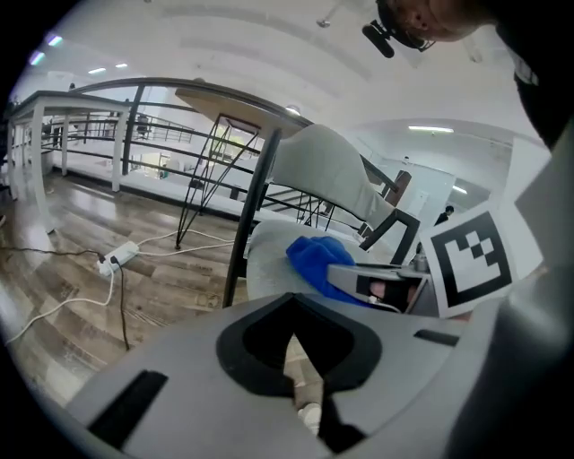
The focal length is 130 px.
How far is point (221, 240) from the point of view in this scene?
0.842 meters

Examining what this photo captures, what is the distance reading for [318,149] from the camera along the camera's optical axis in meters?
0.435

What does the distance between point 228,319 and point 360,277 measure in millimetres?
123

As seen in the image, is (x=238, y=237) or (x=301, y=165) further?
(x=301, y=165)

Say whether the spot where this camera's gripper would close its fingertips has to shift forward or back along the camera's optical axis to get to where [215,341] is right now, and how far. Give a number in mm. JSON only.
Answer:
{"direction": "back", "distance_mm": 64}

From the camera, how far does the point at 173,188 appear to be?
3.077 ft

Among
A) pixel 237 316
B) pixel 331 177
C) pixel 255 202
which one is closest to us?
pixel 237 316

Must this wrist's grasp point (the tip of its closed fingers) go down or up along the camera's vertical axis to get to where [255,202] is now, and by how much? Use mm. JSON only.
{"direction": "up", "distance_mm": 93}

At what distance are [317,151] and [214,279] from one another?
2.299ft

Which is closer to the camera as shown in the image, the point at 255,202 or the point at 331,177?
the point at 255,202

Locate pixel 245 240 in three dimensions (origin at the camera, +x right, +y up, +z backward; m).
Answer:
(-0.069, -0.018, -0.203)

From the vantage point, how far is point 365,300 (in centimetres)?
12.0

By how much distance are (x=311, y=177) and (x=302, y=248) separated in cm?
35.2

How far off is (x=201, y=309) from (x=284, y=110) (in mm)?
1343

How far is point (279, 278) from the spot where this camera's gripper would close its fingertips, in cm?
8.9

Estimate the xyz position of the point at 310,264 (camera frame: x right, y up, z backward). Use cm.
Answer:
(3.0, -5.1, -19.2)

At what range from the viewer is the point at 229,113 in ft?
1.413

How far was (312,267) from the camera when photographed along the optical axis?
19.1 cm

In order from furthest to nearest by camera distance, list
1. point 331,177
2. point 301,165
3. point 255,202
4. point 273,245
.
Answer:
point 331,177
point 301,165
point 273,245
point 255,202

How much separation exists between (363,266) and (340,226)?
4.930 ft

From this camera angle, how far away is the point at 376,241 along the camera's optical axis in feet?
1.533

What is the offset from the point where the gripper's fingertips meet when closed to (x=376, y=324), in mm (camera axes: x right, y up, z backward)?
(36, 4, 56)

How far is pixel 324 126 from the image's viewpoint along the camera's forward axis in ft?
1.395

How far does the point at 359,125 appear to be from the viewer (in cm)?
235.1

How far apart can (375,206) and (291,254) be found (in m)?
0.442

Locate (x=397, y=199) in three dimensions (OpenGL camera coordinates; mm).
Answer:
(1492, 414, -1566)

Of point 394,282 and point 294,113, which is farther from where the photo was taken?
point 294,113
